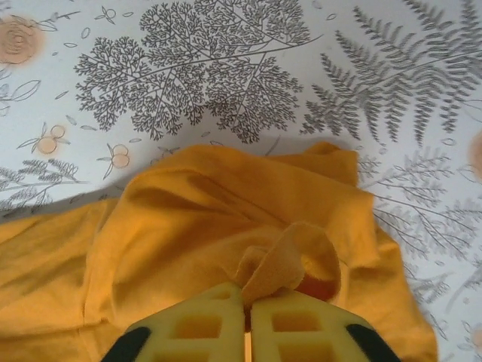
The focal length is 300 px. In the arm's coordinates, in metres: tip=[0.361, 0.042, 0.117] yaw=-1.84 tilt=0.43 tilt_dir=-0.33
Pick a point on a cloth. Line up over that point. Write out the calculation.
Cloth: pixel (215, 215)
Where the gripper would land: (243, 264)
Offset right in the image ~ -0.014 m
Offset up in the image ~ 0.019 m
Image right, in the arm's axes = (cos(yaw), sin(yaw)) = (cos(-1.84), sin(-1.84)) = (-0.266, -0.964)
Image up, in the arm's axes = (-sin(yaw), cos(yaw)) = (0.964, -0.266)
Move = offset right * image right + offset up * image up = -0.014 * (-0.266, -0.964) + 0.019 * (0.964, -0.266) = (0.022, 0.008) m
Goal = tip + move = (0.361, 0.042) + (0.022, 0.008) = (0.383, 0.050) m
Length of the move = sqrt(0.022**2 + 0.008**2) = 0.023 m
Lined up before the move (within 0.02 m)? 0.023 >= 0.02, so no
